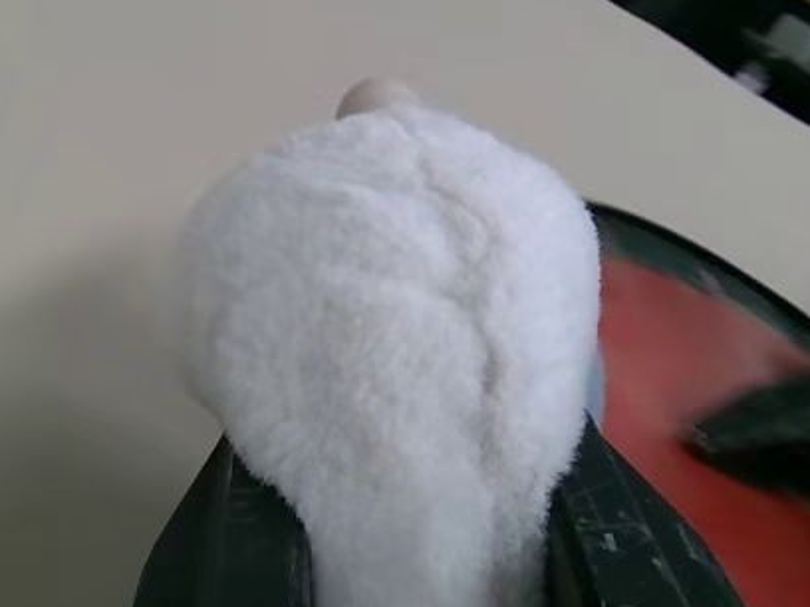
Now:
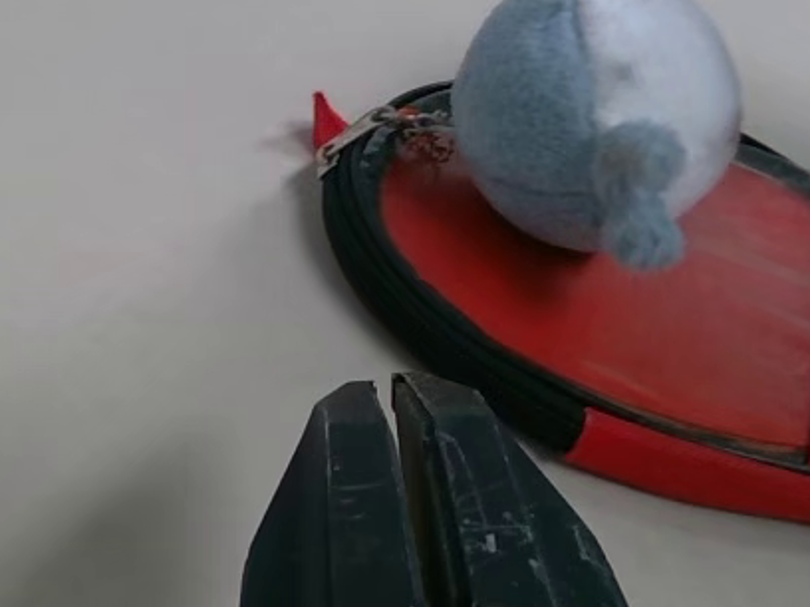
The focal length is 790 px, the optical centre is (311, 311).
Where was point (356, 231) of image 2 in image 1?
hidden
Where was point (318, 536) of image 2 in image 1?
on the gripper
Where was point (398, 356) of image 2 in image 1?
hidden
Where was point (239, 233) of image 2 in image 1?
hidden
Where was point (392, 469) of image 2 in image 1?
on the gripper
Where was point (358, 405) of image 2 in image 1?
on the gripper
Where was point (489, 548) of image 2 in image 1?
on the gripper
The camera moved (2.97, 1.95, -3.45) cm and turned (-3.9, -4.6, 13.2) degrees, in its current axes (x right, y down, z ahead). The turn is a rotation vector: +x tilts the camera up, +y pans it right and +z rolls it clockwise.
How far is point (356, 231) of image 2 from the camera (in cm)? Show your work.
In image 1: hidden, so can't triangulate
Depth ≈ 20.6 cm
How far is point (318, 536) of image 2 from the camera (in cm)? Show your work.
In image 1: it moves with the camera, so can't triangulate
Depth ≈ 6.6 cm
